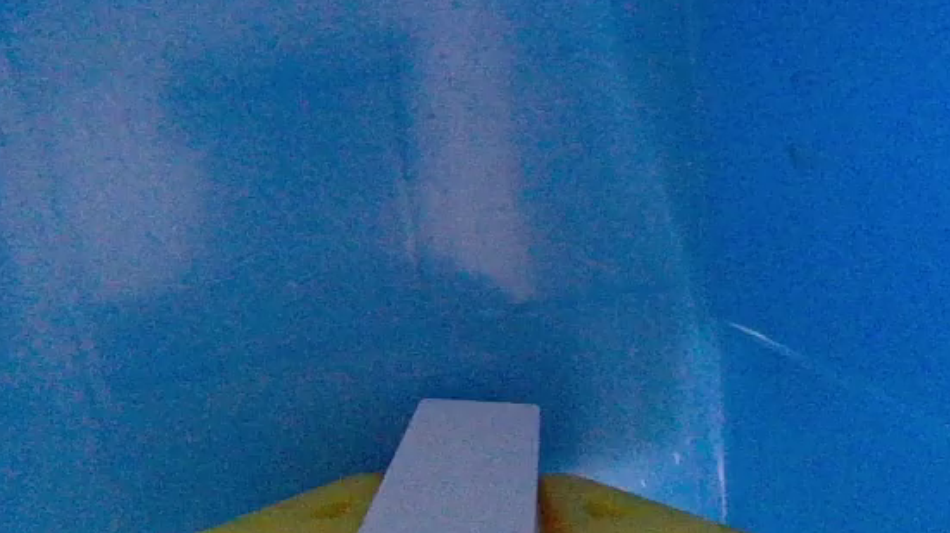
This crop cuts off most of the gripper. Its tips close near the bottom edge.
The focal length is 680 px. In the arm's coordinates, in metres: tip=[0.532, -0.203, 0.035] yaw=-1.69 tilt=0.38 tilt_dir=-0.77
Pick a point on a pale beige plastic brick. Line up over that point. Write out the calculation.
Pale beige plastic brick: at (440, 521)
Spot straight below the gripper: (456, 493)
Error right in the image: about -0.008 m
Error up in the image: about 0.012 m (as if seen from straight overhead; perspective puts the point's pixel below the landing spot)
Image right, in the arm's axes = (cos(yaw), sin(yaw)) = (cos(-1.69), sin(-1.69)) = (-0.119, -0.993)
Image up, in the arm's axes = (-sin(yaw), cos(yaw)) = (0.993, -0.119)
Move = error right * image right + error up * image up = -0.008 * (-0.119, -0.993) + 0.012 * (0.993, -0.119) = (0.013, 0.007) m
Target = tip + move = (0.532, -0.203) + (0.013, 0.007) = (0.545, -0.196) m
Length of the move = sqrt(0.013^2 + 0.007^2) = 0.015 m
Lined up already (within 0.02 m)? 0.015 < 0.02, so yes
